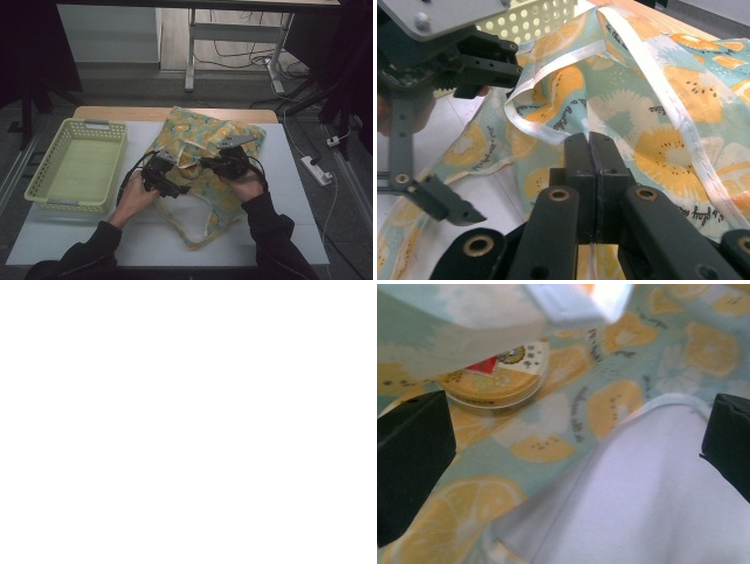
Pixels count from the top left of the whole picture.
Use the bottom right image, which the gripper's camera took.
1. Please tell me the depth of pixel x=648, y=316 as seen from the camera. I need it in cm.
22.2 centimeters.
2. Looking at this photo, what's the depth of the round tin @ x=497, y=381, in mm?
152 millimeters.
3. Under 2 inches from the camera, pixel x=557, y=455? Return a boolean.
False
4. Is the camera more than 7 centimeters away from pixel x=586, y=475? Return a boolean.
True
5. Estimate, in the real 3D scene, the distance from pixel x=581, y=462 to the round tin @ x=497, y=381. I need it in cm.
7.0 centimeters.
